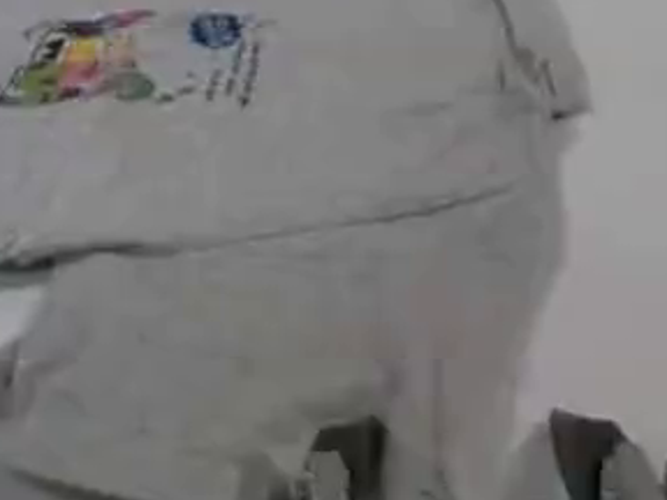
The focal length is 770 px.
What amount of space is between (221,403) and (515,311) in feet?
0.352

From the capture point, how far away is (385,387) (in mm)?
248

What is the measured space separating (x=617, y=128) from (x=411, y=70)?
12.5 cm

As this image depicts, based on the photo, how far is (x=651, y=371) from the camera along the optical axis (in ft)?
0.794

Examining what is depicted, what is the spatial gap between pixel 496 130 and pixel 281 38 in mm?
174

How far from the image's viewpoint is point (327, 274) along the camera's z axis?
0.298m

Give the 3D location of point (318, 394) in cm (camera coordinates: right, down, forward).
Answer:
(-0.4, 4.7, 24.9)

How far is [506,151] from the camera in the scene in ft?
1.178

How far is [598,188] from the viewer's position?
0.332m

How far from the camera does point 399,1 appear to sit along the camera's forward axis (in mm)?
525

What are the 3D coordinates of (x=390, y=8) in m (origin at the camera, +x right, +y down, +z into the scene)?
(0.039, -0.161, 0.519)

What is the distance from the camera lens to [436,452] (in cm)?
22.7

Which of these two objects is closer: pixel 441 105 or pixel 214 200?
pixel 214 200

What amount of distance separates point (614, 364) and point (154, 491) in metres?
0.149

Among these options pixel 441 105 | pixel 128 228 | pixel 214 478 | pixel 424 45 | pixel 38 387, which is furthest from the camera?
pixel 424 45

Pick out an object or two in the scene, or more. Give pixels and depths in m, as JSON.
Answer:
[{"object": "shirt", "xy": [237, 304], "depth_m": 0.288}]

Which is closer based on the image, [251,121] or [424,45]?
[251,121]

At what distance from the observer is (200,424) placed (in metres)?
0.243
